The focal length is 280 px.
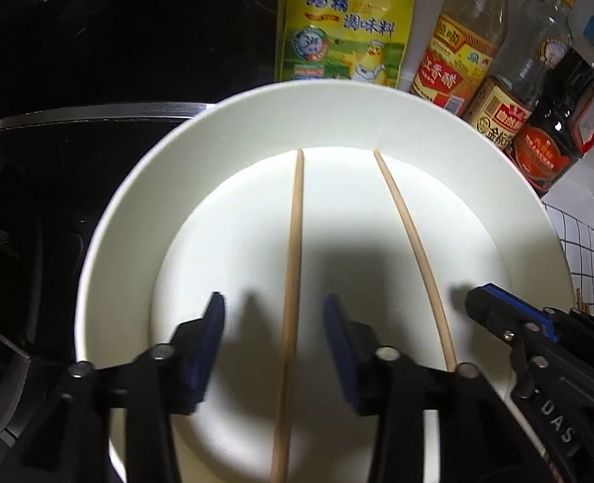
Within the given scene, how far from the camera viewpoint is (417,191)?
204mm

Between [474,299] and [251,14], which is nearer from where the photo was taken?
[474,299]

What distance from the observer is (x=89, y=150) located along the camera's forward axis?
8.61 inches

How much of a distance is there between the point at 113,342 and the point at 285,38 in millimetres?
279

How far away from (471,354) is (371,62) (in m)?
0.267

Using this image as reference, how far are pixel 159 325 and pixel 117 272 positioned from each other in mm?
43

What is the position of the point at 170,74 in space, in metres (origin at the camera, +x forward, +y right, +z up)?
(0.211, -0.117, 0.158)

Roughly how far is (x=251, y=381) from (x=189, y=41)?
0.259m

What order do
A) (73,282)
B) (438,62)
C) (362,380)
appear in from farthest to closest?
(438,62) > (73,282) > (362,380)

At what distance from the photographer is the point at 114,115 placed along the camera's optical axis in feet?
0.791

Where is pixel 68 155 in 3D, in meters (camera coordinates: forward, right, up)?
(0.215, -0.242, 0.090)

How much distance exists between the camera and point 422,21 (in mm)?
197

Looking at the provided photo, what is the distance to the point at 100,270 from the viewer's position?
10.2 cm

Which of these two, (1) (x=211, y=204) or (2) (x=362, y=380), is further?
(1) (x=211, y=204)

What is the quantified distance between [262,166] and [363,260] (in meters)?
0.096

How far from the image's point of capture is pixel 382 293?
0.546 ft

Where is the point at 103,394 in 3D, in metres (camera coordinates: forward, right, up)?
(0.059, -0.056, -0.047)

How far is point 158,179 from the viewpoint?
0.133m

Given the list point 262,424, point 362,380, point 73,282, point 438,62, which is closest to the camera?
point 362,380

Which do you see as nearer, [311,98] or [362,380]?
[362,380]

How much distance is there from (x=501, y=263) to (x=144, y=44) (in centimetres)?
36.4

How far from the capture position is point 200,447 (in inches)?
4.54

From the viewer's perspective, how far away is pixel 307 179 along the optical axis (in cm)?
19.5
